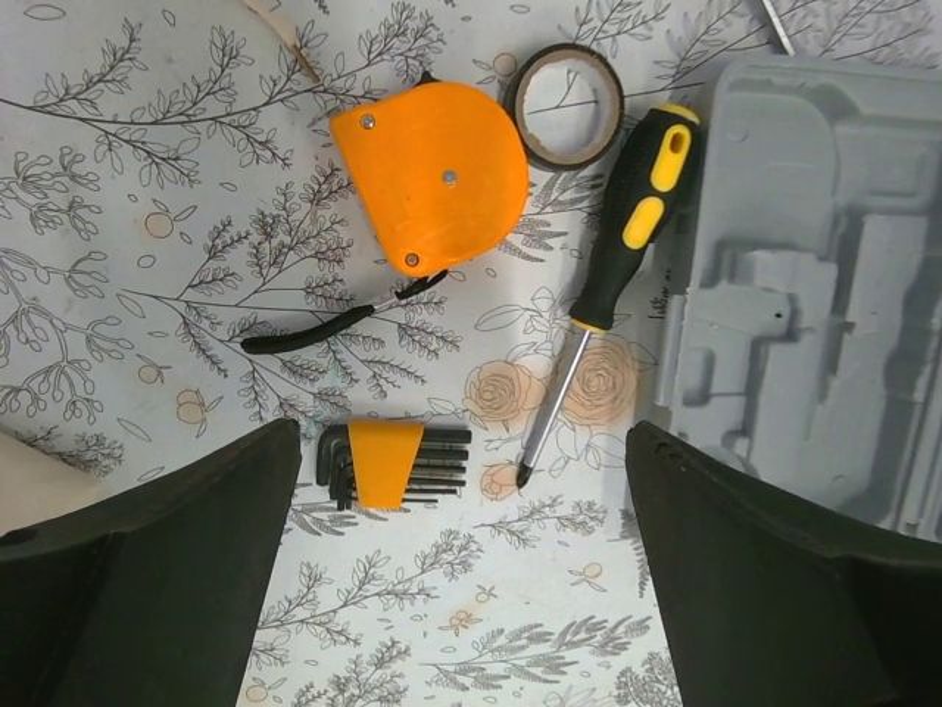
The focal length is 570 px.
The black-and-yellow screwdriver: nearer than 20 centimetres to the end effector's fingertips? Write 1 for yes and 0 for no. -> 1
